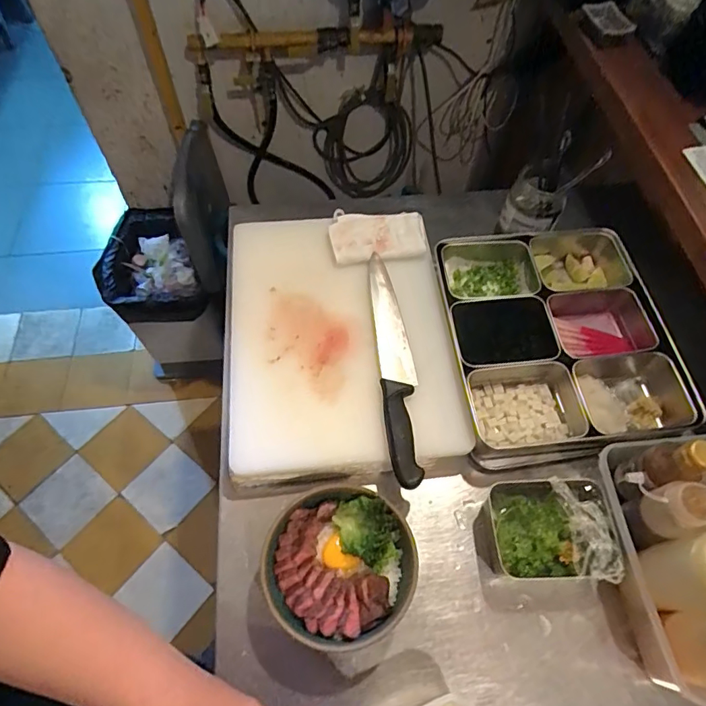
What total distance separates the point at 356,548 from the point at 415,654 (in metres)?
0.141

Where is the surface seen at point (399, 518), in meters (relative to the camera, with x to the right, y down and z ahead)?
(0.051, 0.181, 0.531)

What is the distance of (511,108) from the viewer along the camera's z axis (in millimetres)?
1312

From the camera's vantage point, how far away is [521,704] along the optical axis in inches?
20.02

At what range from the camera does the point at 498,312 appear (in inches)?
27.90

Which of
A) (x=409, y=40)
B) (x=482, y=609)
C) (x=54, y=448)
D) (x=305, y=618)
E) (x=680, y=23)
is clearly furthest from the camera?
(x=54, y=448)

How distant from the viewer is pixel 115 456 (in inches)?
62.14

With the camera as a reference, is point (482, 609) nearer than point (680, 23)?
Yes

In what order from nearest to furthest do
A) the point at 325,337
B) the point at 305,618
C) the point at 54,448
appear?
the point at 305,618, the point at 325,337, the point at 54,448

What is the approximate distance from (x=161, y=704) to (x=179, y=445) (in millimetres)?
1289

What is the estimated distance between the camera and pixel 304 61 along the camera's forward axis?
1.158 meters

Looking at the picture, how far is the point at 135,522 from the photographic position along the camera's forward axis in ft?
4.829

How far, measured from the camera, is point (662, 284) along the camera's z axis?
97.2 centimetres

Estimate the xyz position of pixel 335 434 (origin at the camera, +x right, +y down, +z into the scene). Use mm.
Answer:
(-21, 101, 597)

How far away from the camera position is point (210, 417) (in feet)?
5.219

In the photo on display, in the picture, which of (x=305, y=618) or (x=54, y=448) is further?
(x=54, y=448)

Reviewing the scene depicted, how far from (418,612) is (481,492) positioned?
16.0 cm

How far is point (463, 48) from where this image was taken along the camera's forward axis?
3.827 feet

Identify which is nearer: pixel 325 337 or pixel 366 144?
pixel 325 337

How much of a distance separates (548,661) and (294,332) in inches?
19.33

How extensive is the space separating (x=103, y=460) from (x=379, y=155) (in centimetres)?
130.5

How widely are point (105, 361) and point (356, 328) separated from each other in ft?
4.649

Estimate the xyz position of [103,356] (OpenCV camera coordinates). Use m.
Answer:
(-0.911, 0.011, 1.770)
